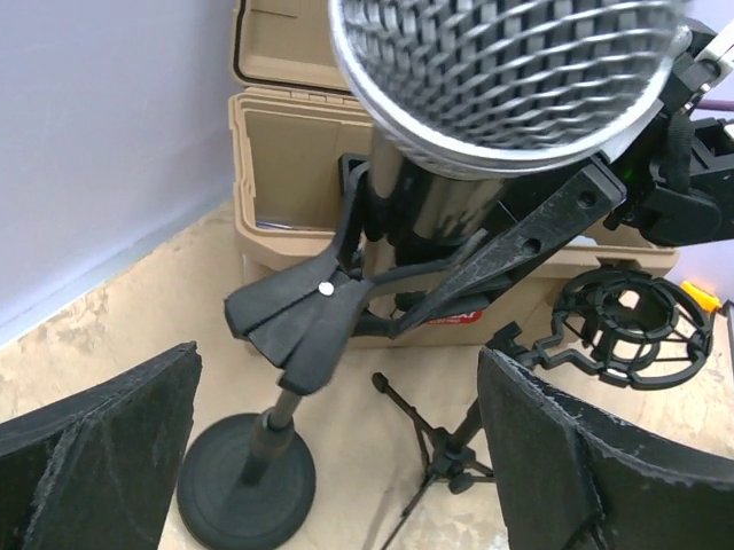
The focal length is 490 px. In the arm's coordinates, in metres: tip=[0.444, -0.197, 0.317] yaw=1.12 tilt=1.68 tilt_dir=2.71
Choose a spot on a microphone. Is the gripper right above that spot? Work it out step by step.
Microphone: pixel (498, 85)
Going straight down, the gripper lands: below the picture
Offset right in the picture ≈ 0.017 m
Offset up in the picture ≈ 0.002 m
Picture right, in the arm's axes = (cos(yaw), sin(yaw)) = (cos(1.12), sin(1.12)) = (0.436, 0.900)
Picture up, in the arm's axes = (-sin(yaw), cos(yaw)) = (-0.900, 0.436)
Move = offset right * picture right + offset up * picture up = 0.017 * (0.436, 0.900) + 0.002 * (-0.900, 0.436) = (0.006, 0.016) m
Goal = tip + move = (0.444, -0.197) + (0.006, 0.016) = (0.450, -0.181) m
Length of the move = sqrt(0.006^2 + 0.016^2) = 0.017 m
Lined up (within 0.02 m)? 0.017 < 0.02, so yes
